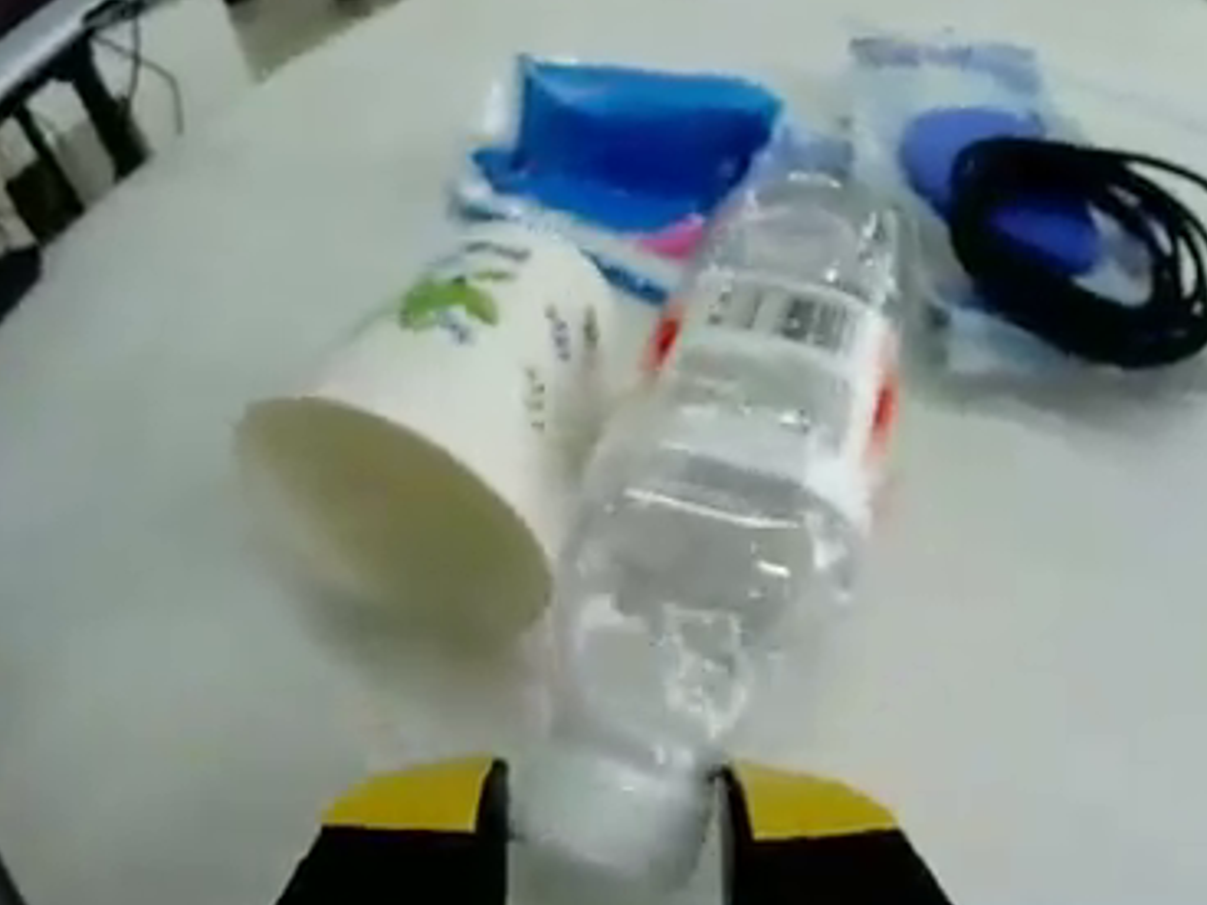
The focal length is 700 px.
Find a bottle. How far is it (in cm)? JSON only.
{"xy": [710, 559], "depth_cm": 11.1}
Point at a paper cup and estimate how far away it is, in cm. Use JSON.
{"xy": [424, 467], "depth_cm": 11.7}
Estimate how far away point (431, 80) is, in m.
0.376
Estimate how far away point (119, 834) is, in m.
0.128
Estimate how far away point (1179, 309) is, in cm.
15.4
